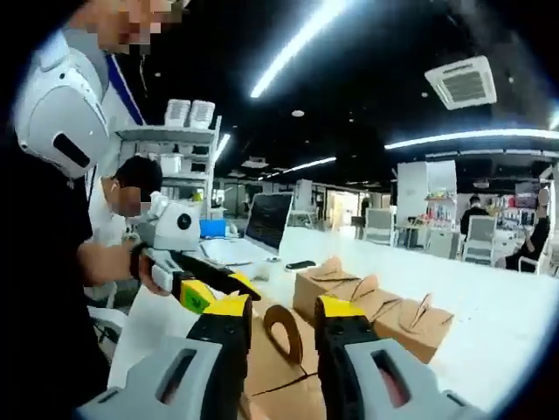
Operator: Work out how far pixel (243,88) is from the camera's viewpoint. Tell me briefly.
Robot: The camera's distance to pixel (243,88) comes out to 229 cm.
Operator: Find the depth of pixel (432,269). Tell me briefly.
Robot: Pixel (432,269) is at a depth of 51 cm.
Operator: What is the distance between the camera and pixel (402,282)? Use a full sentence.
Robot: Relative to the camera, pixel (402,282) sits at a depth of 45 cm.
Operator: Can you tell how far pixel (402,114) is from the camera? Tell me briefly.
Robot: Pixel (402,114) appears at a camera distance of 226 cm.
Operator: Is it pixel (273,107) or pixel (288,87) that's closer to the camera? Use a full sentence.
Robot: Of pixel (288,87) and pixel (273,107), the one nearer the lens is pixel (288,87).
